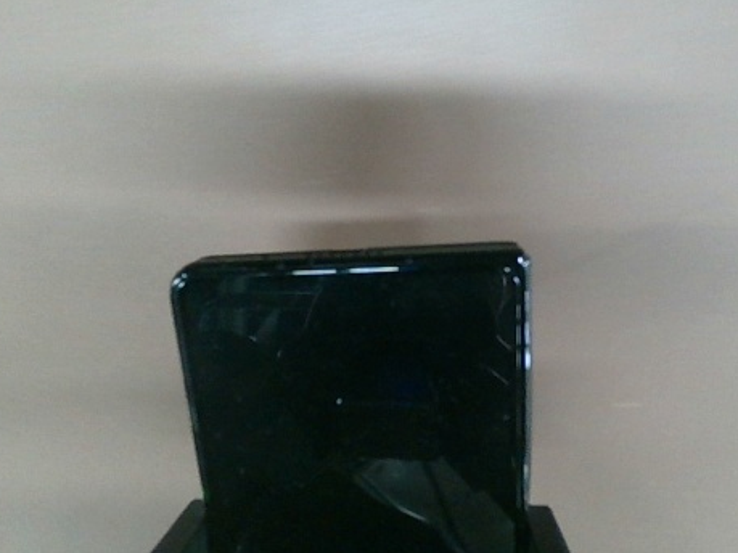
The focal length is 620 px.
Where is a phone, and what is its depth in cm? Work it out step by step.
Pixel: (357, 378)
Edge pixels: (200, 469), (528, 462)
Apparent size = √((528 − 200)² + (469 − 462)²) = 328 px
Physical size ≈ 7.0 cm
Distance from the camera = focal length × physical size ÷ apparent size = 620 × 7.0 ÷ 328 = 13.2 cm
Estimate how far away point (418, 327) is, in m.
0.122
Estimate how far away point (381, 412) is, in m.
0.127
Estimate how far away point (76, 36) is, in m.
0.182
